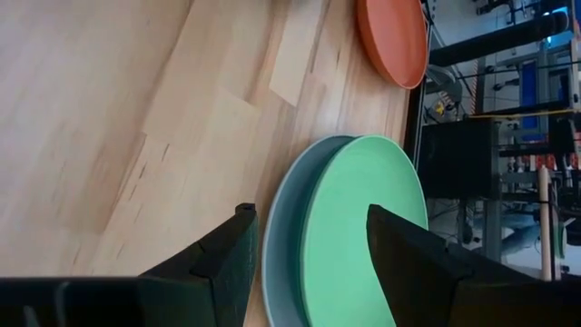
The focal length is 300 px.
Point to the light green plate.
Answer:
(360,226)

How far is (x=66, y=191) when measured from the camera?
17.6 cm

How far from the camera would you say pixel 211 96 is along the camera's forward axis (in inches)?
9.76

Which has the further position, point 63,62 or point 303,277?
point 303,277

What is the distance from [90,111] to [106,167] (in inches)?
1.46

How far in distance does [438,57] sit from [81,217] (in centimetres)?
242.0

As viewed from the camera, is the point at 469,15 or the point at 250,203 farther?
the point at 469,15

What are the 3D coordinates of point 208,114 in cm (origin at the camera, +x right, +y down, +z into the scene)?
(-6.7, -4.2, 24.5)

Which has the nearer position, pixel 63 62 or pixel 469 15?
pixel 63 62

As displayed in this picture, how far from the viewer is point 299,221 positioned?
0.878ft

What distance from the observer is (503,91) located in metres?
3.427

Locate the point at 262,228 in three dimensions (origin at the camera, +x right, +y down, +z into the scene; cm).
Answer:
(-2.4, 6.0, 28.0)

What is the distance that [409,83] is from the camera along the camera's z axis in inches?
18.26

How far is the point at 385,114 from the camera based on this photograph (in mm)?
458

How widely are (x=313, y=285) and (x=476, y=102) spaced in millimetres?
4073

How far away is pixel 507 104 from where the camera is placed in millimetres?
3216

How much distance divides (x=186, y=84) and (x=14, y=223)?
139 millimetres

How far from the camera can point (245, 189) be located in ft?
0.879
